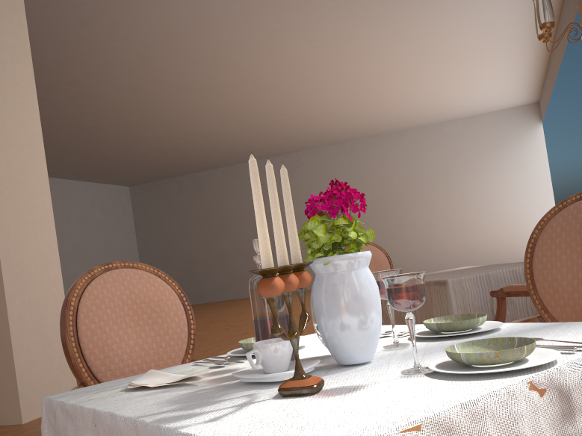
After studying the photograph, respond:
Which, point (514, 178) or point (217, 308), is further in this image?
point (514, 178)

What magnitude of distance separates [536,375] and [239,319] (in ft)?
35.9

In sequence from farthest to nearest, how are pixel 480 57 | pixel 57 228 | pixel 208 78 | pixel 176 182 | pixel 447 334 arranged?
pixel 176 182
pixel 57 228
pixel 480 57
pixel 208 78
pixel 447 334

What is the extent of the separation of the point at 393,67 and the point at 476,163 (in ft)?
22.2

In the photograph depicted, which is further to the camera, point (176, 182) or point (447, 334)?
point (176, 182)

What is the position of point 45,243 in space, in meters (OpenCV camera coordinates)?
(-1.92, 0.20, 5.11)

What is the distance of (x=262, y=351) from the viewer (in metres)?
1.00

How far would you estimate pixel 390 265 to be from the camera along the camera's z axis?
14.3ft

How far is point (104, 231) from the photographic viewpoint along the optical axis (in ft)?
63.3

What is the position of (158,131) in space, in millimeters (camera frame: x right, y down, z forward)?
(-2789, -1831, 13966)

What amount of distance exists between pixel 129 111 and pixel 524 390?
11.9 meters

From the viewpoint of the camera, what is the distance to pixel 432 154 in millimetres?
18148

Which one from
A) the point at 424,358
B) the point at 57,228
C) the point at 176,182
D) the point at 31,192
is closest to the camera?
the point at 424,358

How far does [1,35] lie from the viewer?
5.05 meters

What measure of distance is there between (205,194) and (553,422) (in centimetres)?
1964

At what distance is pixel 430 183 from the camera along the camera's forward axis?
18151mm

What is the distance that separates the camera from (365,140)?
18716 millimetres

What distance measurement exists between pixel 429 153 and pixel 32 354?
48.6 ft

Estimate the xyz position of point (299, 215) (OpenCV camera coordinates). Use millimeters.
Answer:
(256, -71, 19264)

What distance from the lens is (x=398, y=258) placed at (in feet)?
60.3

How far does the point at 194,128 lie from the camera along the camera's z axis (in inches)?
559

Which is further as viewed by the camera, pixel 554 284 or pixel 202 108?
pixel 202 108

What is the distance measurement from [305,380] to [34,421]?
431cm
